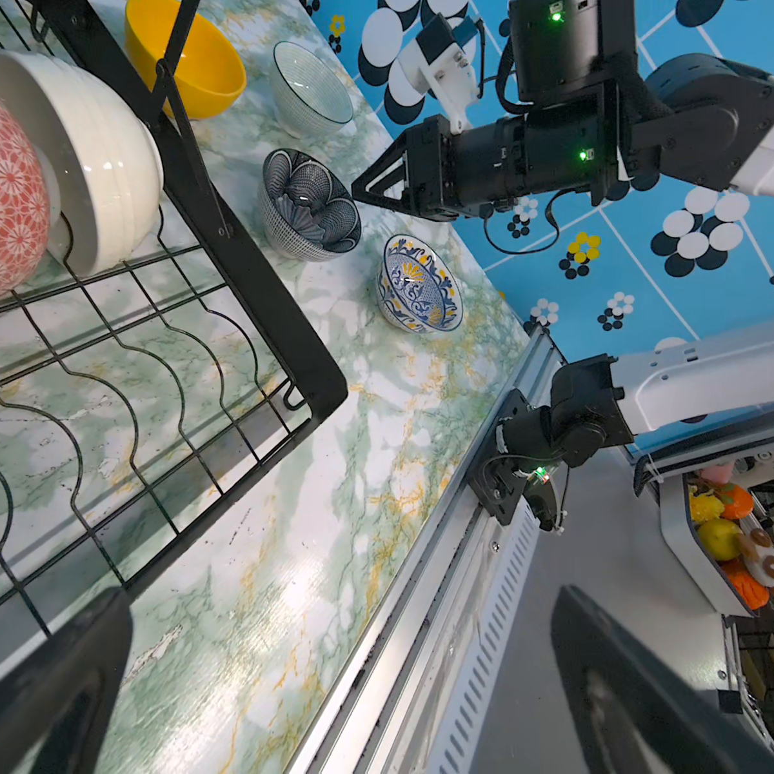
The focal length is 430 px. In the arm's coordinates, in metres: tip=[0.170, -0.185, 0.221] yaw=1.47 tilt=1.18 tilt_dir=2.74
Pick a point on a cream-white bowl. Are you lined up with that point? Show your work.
Cream-white bowl: at (82, 127)
Spot straight below the gripper: (107, 656)
Gap right in the picture ≈ -0.099 m
Gap up in the picture ≈ 0.206 m
Picture right, in the arm's axes = (cos(yaw), sin(yaw)) = (cos(1.47), sin(1.47)) = (0.101, 0.995)
Picture up, in the arm's axes = (-sin(yaw), cos(yaw)) = (-0.995, 0.101)
Move = gap right * picture right + gap up * picture up = -0.099 * (0.101, 0.995) + 0.206 * (-0.995, 0.101) = (-0.215, -0.078) m
Goal = tip + move = (0.170, -0.185) + (-0.215, -0.078) = (-0.045, -0.263) m
Distance to move = sqrt((-0.215)^2 + (-0.078)^2) = 0.229 m
Lined up (within 0.02 m)? 0.229 >= 0.02, so no
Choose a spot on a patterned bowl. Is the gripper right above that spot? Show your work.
Patterned bowl: at (310, 216)
Spot straight below the gripper: (107, 656)
Gap right in the picture ≈ 0.089 m
Gap up in the picture ≈ 0.371 m
Picture right, in the arm's axes = (cos(yaw), sin(yaw)) = (cos(1.47), sin(1.47)) = (0.101, 0.995)
Picture up, in the arm's axes = (-sin(yaw), cos(yaw)) = (-0.995, 0.101)
Move = gap right * picture right + gap up * picture up = 0.089 * (0.101, 0.995) + 0.371 * (-0.995, 0.101) = (-0.360, 0.126) m
Goal = tip + move = (0.170, -0.185) + (-0.360, 0.126) = (-0.190, -0.059) m
Distance to move = sqrt((-0.360)^2 + 0.126^2) = 0.381 m
Lined up (within 0.02 m)? 0.381 >= 0.02, so no
